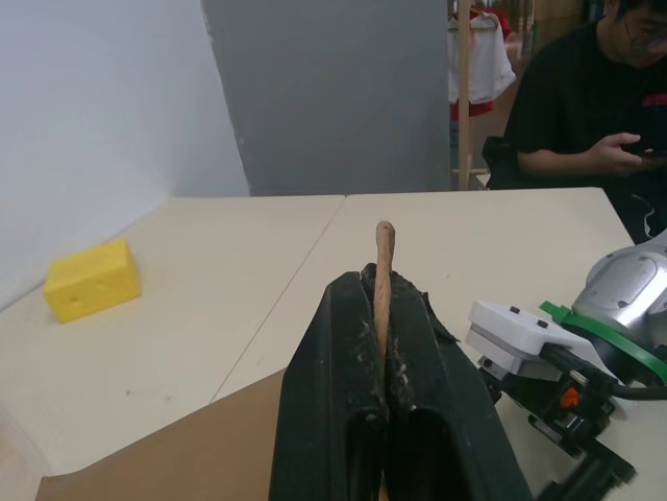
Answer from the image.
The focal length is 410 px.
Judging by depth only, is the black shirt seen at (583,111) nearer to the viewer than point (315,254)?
no
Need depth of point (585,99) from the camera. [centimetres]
That's 91.3 centimetres.
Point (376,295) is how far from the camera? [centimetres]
Depth: 7.5 centimetres.
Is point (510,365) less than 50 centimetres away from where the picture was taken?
yes
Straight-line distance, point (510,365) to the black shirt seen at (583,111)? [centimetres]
Best guess: 93.6 centimetres.
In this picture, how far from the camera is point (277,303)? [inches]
That's 18.8 inches.
